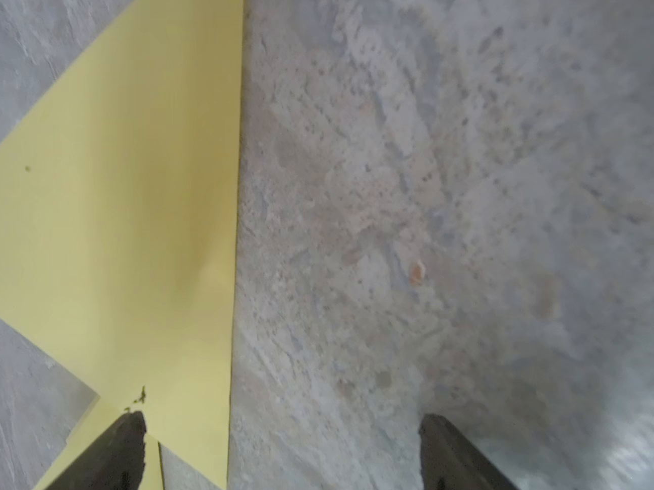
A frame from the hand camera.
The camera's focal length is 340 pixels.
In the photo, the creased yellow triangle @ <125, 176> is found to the left of the gripper.
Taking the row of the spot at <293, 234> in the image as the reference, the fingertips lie below it.
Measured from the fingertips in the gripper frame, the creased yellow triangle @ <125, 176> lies 6.4 cm left, 4.6 cm up and 7.0 cm forward.
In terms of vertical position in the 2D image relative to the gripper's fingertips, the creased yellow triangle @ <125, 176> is further up.
